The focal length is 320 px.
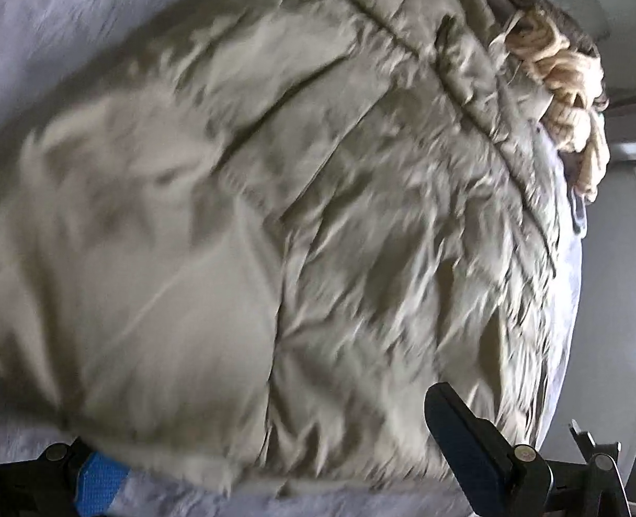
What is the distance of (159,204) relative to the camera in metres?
0.120

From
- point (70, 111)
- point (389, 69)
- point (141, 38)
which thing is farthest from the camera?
point (389, 69)

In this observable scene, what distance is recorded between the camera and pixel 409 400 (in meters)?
0.178

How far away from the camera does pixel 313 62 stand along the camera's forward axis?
0.531 ft

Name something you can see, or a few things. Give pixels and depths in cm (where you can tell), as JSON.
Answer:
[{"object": "cream knitted garment", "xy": [565, 86]}, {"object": "beige padded jacket", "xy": [236, 227], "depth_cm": 14.0}]

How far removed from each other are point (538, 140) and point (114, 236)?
0.552 m

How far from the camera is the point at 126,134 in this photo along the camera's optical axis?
0.115 metres

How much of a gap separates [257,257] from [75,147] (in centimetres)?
9.6

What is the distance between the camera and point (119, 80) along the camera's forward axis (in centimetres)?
11.4

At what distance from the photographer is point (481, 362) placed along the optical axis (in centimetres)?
23.9

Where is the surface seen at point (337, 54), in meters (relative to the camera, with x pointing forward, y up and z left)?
(0.169, 0.125, -0.014)

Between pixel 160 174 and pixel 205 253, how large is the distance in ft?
0.132

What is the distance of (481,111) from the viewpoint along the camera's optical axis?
0.275m

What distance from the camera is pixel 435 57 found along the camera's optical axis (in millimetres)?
247

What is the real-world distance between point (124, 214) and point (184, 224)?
0.085ft

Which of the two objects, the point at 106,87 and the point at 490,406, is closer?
the point at 106,87

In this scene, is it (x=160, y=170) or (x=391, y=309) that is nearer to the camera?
(x=160, y=170)

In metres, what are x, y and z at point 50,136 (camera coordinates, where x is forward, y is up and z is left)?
(0.092, 0.055, 0.108)
